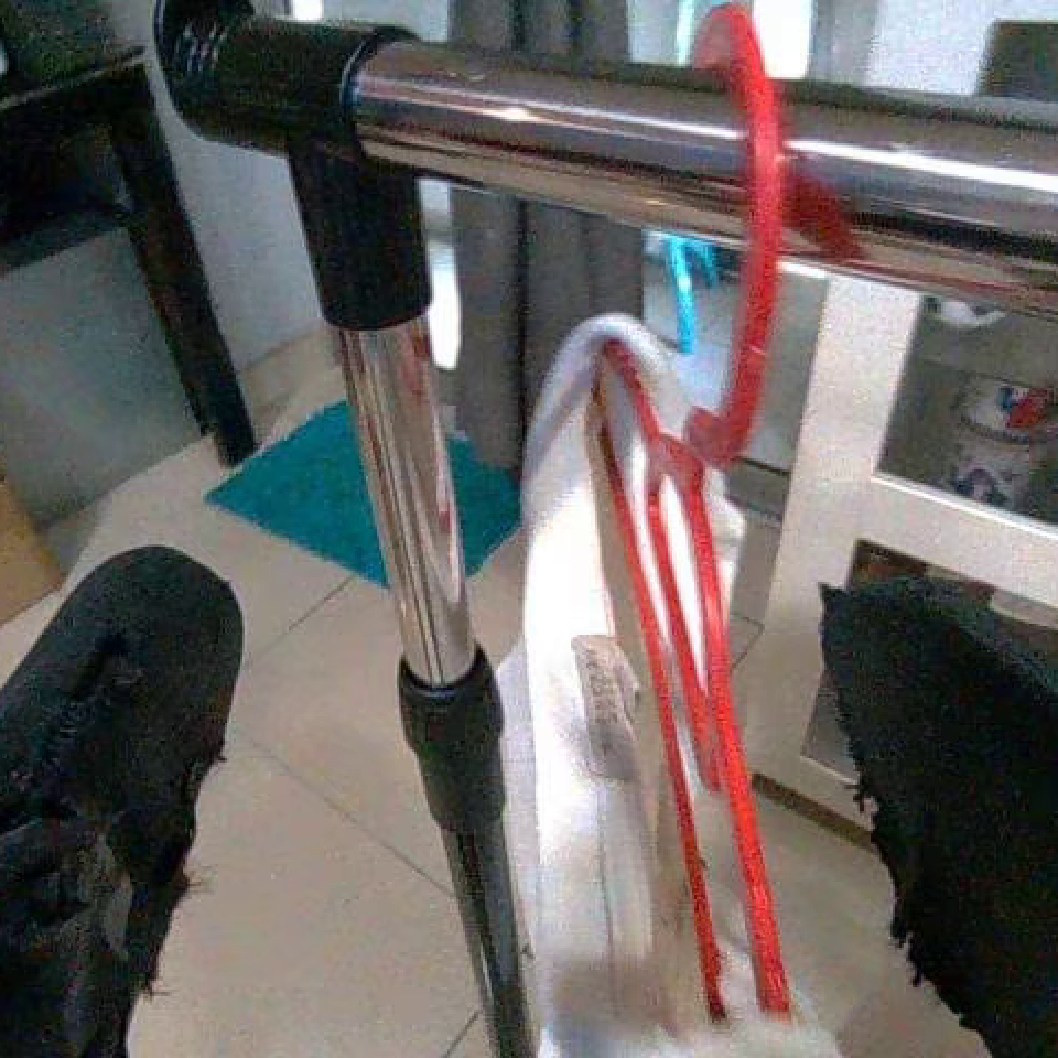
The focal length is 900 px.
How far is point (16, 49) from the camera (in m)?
1.169
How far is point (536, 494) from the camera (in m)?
0.257
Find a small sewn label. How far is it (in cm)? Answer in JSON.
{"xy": [605, 673], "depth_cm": 24.6}
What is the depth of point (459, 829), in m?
0.306
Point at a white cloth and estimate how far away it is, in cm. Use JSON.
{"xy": [605, 810], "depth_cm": 23.0}
